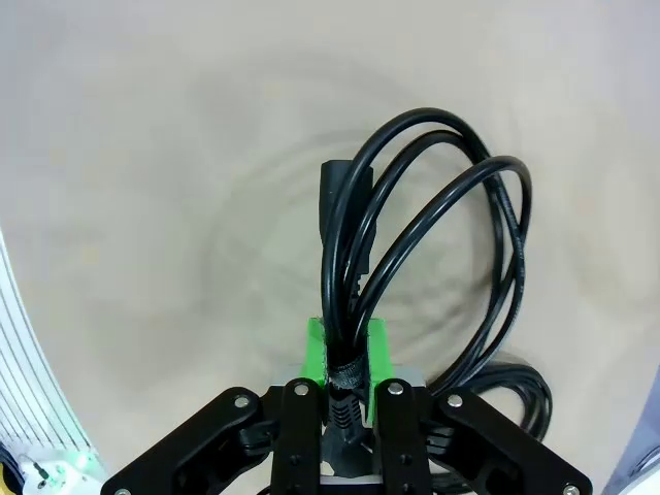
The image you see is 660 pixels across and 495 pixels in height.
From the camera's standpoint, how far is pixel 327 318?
0.135 meters

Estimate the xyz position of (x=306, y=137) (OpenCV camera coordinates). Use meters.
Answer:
(-0.015, -0.067, 0.202)

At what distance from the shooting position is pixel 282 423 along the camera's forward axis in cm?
9.1

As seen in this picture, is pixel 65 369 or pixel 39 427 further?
pixel 39 427

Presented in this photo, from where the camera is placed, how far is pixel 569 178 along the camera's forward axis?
22.2 cm

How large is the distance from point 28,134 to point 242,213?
165 mm

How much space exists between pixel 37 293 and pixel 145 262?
0.102 m

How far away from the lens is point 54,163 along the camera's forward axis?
0.188 meters

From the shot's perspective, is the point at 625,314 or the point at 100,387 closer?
the point at 100,387

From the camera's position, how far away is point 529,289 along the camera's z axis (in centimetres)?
24.3

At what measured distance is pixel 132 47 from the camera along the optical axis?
17.5 centimetres

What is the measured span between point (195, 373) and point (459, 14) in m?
0.292

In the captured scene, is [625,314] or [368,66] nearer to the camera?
[368,66]

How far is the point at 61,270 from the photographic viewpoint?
0.686 ft

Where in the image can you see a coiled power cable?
[334, 288]

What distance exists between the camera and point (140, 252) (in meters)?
0.211

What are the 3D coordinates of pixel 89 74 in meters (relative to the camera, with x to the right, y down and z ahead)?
(-0.150, -0.112, 0.175)

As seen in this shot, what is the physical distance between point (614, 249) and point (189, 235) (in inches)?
12.40
